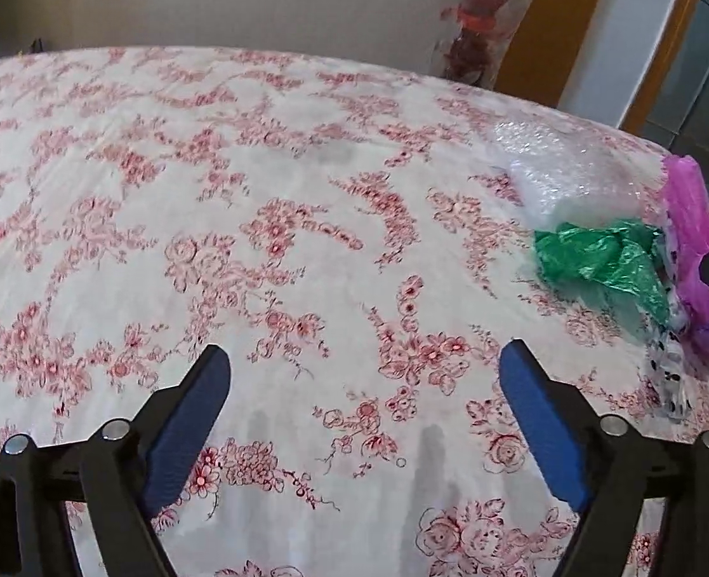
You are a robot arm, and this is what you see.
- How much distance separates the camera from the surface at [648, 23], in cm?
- 52.2 centimeters
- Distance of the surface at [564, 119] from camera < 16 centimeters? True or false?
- False
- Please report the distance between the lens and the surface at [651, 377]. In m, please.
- 0.172 meters
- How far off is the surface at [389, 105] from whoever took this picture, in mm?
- 304 millimeters
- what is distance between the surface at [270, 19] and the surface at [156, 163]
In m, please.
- 0.649 meters
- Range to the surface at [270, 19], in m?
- 0.661 meters
